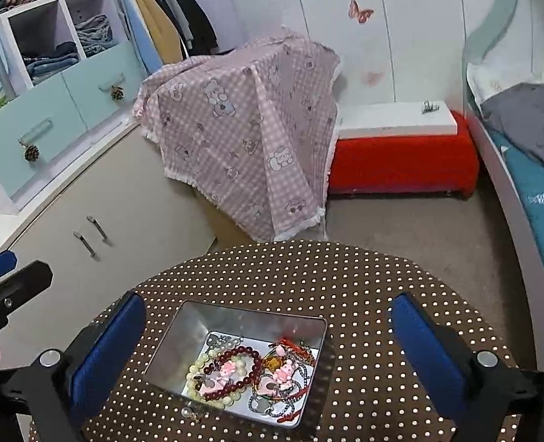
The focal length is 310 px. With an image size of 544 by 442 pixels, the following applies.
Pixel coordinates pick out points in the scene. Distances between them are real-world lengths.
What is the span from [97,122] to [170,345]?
3.097ft

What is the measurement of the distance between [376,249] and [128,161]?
3.348ft

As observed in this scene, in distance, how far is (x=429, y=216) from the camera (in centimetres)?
128.2

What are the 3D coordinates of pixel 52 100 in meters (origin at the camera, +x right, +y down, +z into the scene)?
(-0.687, -0.371, 0.723)

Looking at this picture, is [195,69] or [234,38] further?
[234,38]

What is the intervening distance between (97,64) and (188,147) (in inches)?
18.72

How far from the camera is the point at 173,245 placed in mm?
1179

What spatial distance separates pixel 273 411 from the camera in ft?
0.785

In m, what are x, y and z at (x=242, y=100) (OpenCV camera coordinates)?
(-0.090, -0.366, 0.884)

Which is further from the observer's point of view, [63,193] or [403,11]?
[403,11]

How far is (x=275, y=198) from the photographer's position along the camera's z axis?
0.973 metres

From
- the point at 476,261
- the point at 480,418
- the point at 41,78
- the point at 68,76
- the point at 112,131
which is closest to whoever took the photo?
the point at 480,418

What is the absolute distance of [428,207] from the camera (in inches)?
52.21

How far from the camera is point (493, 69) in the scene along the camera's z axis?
40.61 inches

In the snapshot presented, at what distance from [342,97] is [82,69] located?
1230 mm

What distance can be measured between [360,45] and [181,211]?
1.138 metres

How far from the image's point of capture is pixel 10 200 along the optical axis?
640 millimetres

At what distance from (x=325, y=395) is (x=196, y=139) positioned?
0.968 meters

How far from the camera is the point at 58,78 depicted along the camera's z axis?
0.730 meters

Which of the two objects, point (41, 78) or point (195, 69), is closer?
point (41, 78)

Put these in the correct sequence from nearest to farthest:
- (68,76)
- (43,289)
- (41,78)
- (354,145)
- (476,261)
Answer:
(43,289) → (41,78) → (68,76) → (476,261) → (354,145)

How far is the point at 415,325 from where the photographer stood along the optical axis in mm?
87

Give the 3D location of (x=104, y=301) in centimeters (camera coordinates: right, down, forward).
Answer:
(-53.4, 26.3, 85.7)
